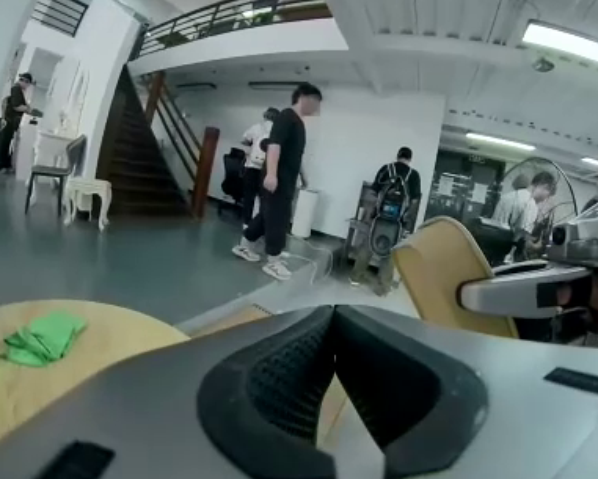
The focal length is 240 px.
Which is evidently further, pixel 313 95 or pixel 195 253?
pixel 195 253

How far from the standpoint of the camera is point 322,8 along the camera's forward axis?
7.296 ft

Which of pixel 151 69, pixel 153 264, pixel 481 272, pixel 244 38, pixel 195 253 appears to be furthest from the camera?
pixel 151 69

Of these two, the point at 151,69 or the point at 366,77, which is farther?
the point at 151,69

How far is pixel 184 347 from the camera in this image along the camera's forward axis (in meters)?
0.078

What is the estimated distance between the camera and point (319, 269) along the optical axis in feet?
9.138

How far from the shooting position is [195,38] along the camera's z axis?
321.5 centimetres

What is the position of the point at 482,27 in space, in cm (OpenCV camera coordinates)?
(166.4, -187.7, 122.6)

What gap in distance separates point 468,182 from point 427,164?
1742mm

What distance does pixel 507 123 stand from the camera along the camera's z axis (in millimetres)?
2796

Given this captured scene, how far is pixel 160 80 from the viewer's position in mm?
3529

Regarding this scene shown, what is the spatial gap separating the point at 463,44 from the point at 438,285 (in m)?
2.826

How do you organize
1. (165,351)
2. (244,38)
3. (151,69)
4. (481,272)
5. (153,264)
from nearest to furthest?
1. (165,351)
2. (481,272)
3. (153,264)
4. (244,38)
5. (151,69)

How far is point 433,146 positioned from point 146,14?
20.883 ft

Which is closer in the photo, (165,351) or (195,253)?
(165,351)

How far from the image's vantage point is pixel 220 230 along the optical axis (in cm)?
299.4

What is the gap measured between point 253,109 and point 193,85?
1594 mm

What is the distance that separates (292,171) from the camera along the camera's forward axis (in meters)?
1.929

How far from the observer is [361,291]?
2.709 m

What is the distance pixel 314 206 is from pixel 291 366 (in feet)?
11.233

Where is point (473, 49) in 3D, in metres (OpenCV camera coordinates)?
(1.732, -1.844, 1.500)

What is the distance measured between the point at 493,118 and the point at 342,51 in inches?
115.63

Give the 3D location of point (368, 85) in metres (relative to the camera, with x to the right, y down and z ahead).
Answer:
(1.057, -2.389, 3.089)
